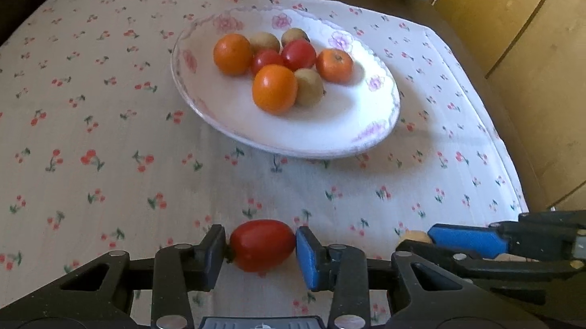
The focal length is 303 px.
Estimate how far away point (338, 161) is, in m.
0.222
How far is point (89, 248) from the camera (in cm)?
15.2
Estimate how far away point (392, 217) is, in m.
0.205
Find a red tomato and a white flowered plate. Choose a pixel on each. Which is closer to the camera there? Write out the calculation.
Red tomato: pixel (262, 245), depth ≈ 14.2 cm
White flowered plate: pixel (344, 138), depth ≈ 22.1 cm
Comparison: 14.2 < 22.1
Closer: red tomato
